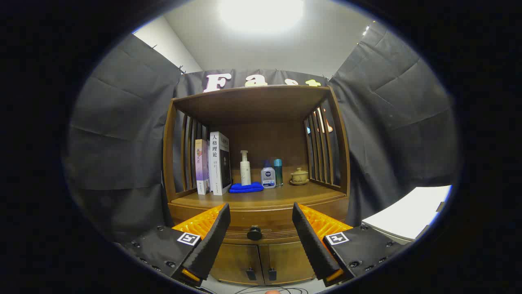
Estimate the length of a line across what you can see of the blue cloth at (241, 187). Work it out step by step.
Physical size ≈ 13.0 cm
Edges: (229, 188), (262, 186)
Size in pixels = sqrt((262 - 229)^2 + (188 - 186)^2) = 33 px
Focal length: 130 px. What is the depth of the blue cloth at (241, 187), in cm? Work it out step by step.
Depth = focal length * physical size / size in pixels = 130 * 13.0 / 33 = 51.2 cm
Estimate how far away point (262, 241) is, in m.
0.290
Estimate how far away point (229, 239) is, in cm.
29.0
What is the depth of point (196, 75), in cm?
105.4
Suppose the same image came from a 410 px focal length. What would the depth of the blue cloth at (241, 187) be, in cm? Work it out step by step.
Depth = focal length * physical size / size in pixels = 410 * 13.0 / 33 = 161.5 cm
